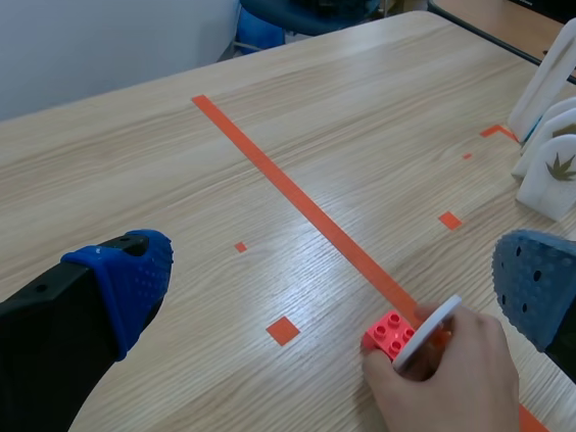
How far away from the viewer does the spot at pixel (145, 363) sit (cm)? Just the number. 29.5
How far away from the viewer does the red brick located at (389, 334) sit (cm)? Just the number. 30.2
How far away from the viewer does the spot at pixel (335, 180) sit (cm)? Just the number. 44.2
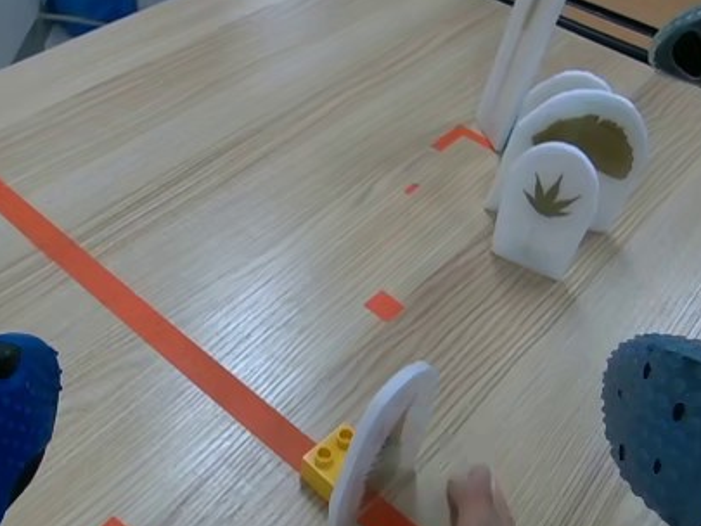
How far away from the viewer does the yellow brick located at (322, 466) sit (cm)? Just the number. 33.1
How far away from the viewer does the spot at pixel (92, 414) sit (cm)? Just the number. 35.3
How far away from the viewer does the spot at pixel (217, 251) sit (cm)? Just the number. 45.1
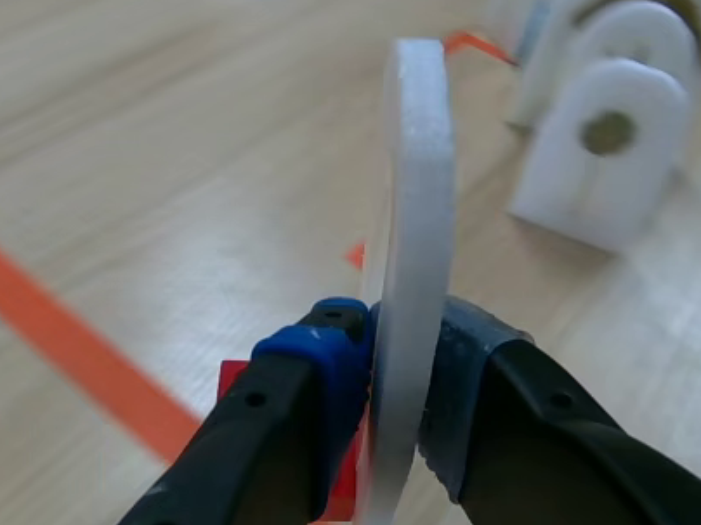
How far away from the viewer does the white leaf slide located at (410, 217) sit (cm)? Just the number. 11.0
How far away from the viewer does the spot at pixel (578, 418) sit (cm)? Just the number. 10.8
How far away from the viewer does the spot at pixel (399, 19) sit (cm)? Just the number. 44.5
